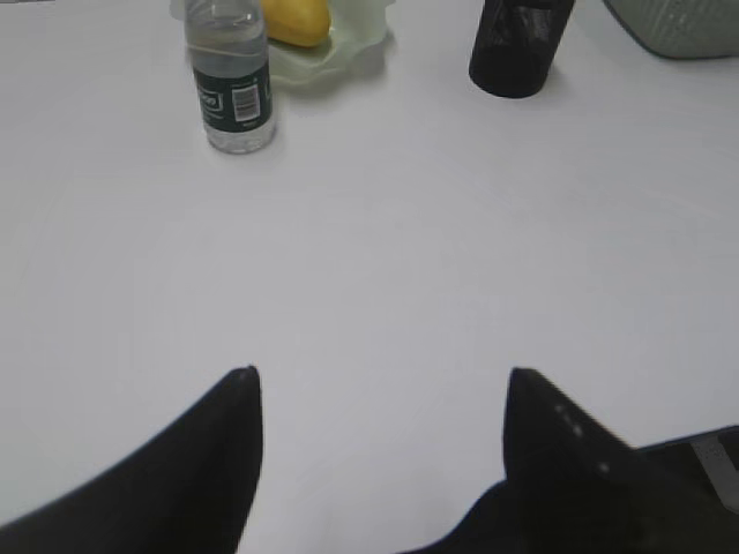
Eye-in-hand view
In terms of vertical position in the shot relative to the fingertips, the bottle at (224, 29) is further up.
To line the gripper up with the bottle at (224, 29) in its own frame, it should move 10.4 centimeters to the left and 7.8 centimeters up.
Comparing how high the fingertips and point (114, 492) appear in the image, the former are higher.
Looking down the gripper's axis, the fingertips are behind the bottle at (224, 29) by 31.8 centimeters.
